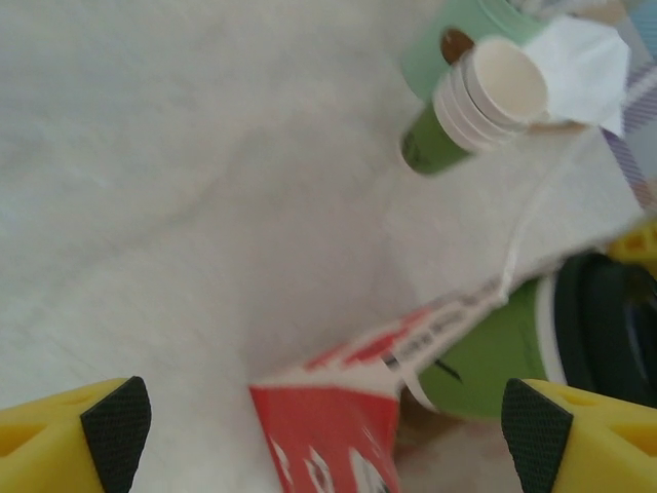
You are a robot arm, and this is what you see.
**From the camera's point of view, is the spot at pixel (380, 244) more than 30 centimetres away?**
yes

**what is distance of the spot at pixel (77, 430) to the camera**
around 6.9 centimetres

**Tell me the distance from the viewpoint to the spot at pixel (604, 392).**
around 15.3 centimetres

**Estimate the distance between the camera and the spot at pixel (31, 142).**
around 35.2 centimetres

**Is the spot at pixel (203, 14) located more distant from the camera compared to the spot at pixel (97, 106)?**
yes

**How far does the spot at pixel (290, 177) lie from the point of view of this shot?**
around 43.5 centimetres

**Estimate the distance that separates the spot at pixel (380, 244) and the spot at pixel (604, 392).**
around 31.0 centimetres

